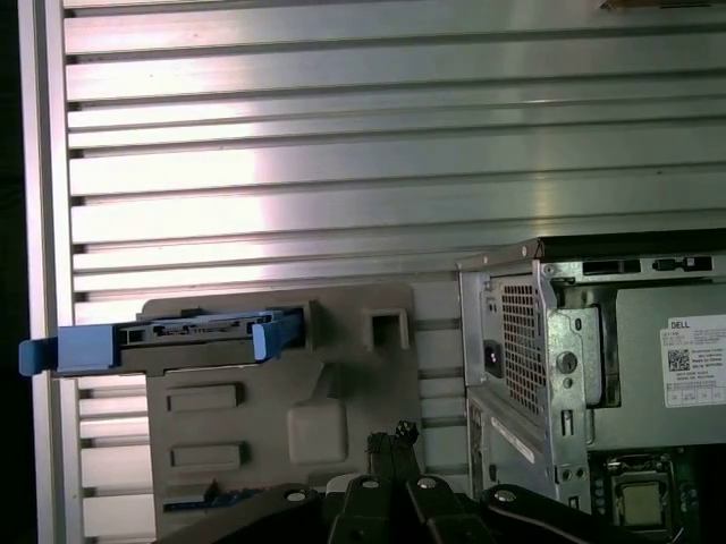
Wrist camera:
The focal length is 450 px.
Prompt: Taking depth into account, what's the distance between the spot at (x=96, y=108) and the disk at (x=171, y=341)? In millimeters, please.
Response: 269

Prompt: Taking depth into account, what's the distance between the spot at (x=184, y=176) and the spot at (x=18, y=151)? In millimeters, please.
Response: 1144

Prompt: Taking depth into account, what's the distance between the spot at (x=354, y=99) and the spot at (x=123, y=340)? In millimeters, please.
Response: 262

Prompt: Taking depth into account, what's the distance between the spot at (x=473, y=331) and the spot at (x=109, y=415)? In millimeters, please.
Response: 303

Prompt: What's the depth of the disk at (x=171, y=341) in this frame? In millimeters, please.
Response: 212

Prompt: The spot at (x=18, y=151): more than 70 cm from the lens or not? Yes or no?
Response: yes

